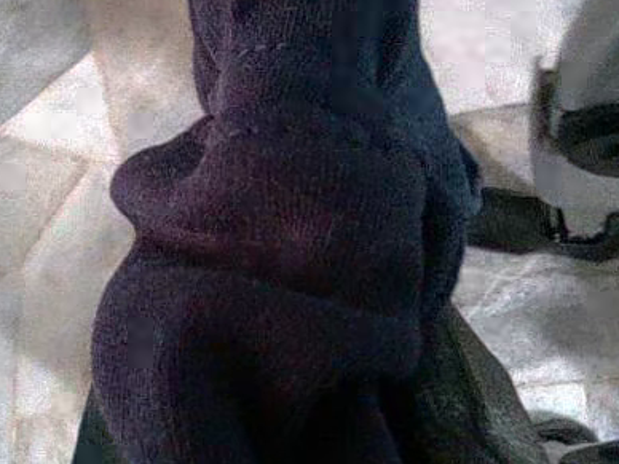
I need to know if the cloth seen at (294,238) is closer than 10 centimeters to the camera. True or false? True.
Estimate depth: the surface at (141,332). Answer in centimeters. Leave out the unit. 6.0
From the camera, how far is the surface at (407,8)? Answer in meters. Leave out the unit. 0.084
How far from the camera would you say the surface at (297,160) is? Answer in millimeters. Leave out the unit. 64
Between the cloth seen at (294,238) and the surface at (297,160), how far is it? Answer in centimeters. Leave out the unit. 0.8
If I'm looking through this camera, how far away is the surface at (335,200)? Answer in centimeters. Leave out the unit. 6.3
